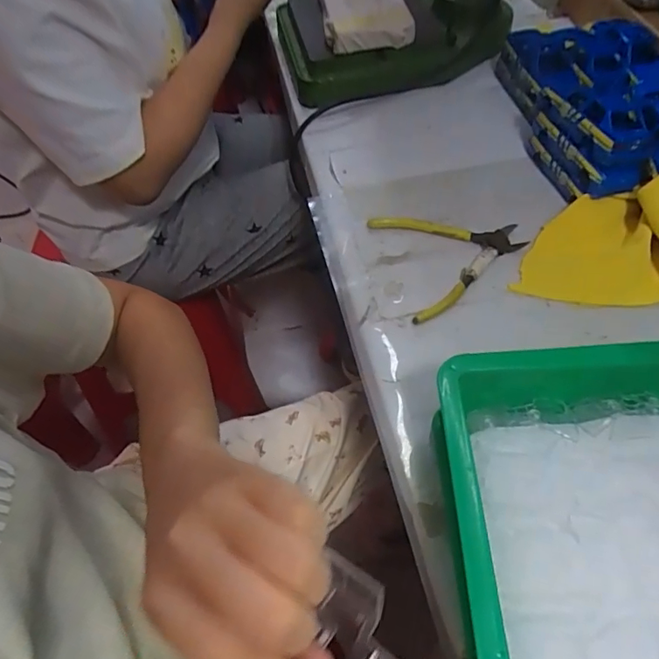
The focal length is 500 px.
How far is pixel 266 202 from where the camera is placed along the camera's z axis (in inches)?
27.63

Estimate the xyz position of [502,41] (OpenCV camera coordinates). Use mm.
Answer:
(223, -372, 653)

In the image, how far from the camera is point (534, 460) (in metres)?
0.333

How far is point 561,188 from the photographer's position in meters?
0.536

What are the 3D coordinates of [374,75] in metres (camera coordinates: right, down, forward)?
(0.058, -0.327, 0.649)

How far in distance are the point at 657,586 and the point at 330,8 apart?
0.680 m

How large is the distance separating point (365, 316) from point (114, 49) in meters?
0.338

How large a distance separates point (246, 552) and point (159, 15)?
0.562 m

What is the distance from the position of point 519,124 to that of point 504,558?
0.520m

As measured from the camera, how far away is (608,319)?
457 millimetres

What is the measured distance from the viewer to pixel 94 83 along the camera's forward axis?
467 mm

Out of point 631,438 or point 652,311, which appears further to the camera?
point 652,311

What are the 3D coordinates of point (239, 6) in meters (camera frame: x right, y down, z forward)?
(-0.099, -0.356, 0.557)

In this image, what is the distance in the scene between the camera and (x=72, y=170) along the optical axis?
0.515m

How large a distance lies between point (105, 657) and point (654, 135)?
0.630 meters

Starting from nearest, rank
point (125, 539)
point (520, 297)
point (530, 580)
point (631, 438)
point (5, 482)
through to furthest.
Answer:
point (5, 482) < point (530, 580) < point (631, 438) < point (125, 539) < point (520, 297)

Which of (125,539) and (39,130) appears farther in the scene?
(39,130)

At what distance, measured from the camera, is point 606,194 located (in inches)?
19.92

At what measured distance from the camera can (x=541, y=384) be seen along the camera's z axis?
349 mm

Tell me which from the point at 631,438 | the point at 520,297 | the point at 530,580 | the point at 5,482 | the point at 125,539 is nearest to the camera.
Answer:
the point at 5,482

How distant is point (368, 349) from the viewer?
0.450 metres

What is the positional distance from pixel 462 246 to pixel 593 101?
0.193 meters
